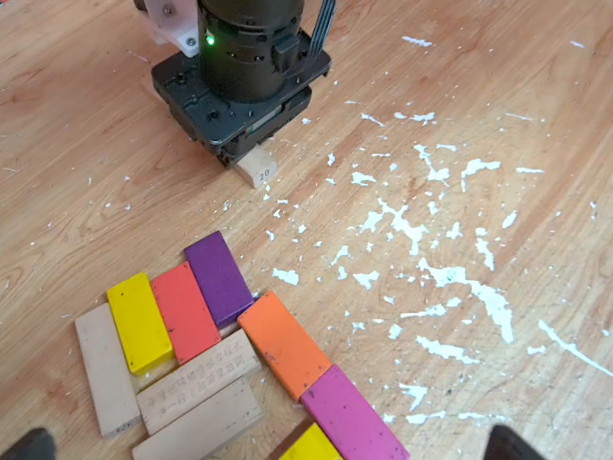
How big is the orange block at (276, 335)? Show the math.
Actual size ≈ 5.9 cm
Opposite edges: (251, 305), (314, 382)
Apparent size = √((314 - 251)² + (382 - 305)²) = 99 px
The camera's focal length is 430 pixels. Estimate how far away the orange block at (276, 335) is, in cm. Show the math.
Distance from the camera = focal length × actual size / apparent size = 430 × 5.9 / 99 = 25.6 cm
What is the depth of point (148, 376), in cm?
28.5
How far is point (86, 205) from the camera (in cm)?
35.5
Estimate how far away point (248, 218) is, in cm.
33.4
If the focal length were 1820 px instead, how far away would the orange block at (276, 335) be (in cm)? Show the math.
Distance from the camera = focal length × actual size / apparent size = 1820 × 5.9 / 99 = 108.5 cm
